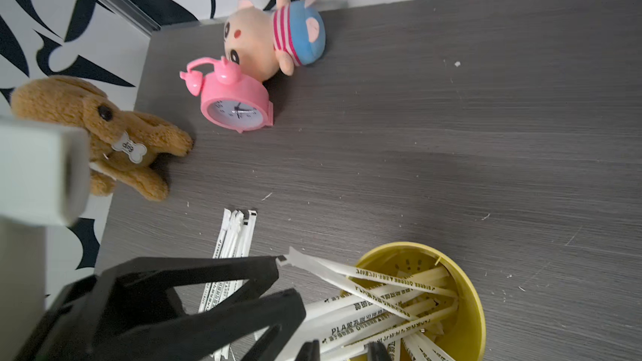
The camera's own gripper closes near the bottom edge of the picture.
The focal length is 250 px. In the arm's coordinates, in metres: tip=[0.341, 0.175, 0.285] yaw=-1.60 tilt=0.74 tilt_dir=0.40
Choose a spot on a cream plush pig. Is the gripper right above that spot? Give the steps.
Cream plush pig: at (273, 33)
Going straight down, the gripper lands at: (407, 300)
Gap right in the image: about -0.191 m
Gap up in the image: about 0.356 m
Image right, in the arm's axes = (cos(yaw), sin(yaw)) = (cos(-1.60), sin(-1.60)) = (-0.029, -1.000)
Image up, in the arm's axes = (-sin(yaw), cos(yaw)) = (1.000, -0.029)
Move = gap right * image right + gap up * image up = -0.191 * (-0.029, -1.000) + 0.356 * (1.000, -0.029) = (0.362, 0.181) m
New position = tip + move = (0.341, 0.175) + (0.362, 0.181) = (0.703, 0.356) m
Length of the move = sqrt(0.362^2 + 0.181^2) = 0.405 m
Lined up (within 0.02 m)? 0.405 >= 0.02, so no
